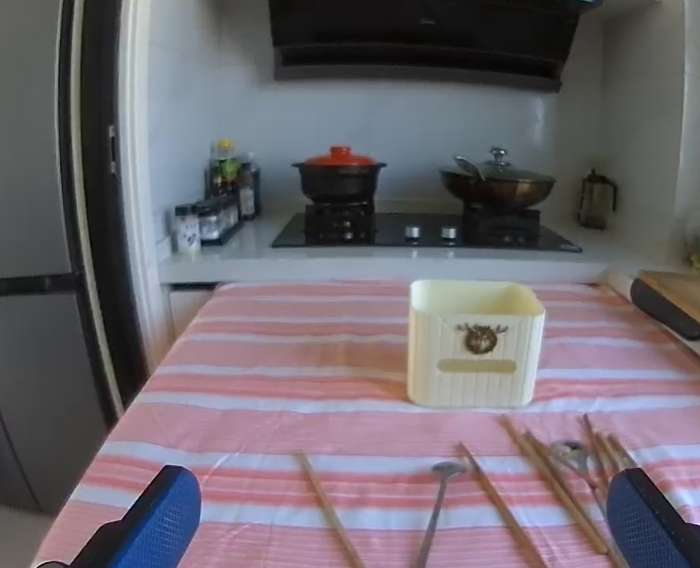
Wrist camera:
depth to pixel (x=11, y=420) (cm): 110.1
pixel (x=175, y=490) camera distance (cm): 9.6
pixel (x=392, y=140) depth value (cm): 148.1
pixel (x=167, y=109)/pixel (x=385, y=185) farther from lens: pixel (x=385, y=185)
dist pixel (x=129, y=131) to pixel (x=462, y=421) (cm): 81.0
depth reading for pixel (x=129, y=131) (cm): 86.9
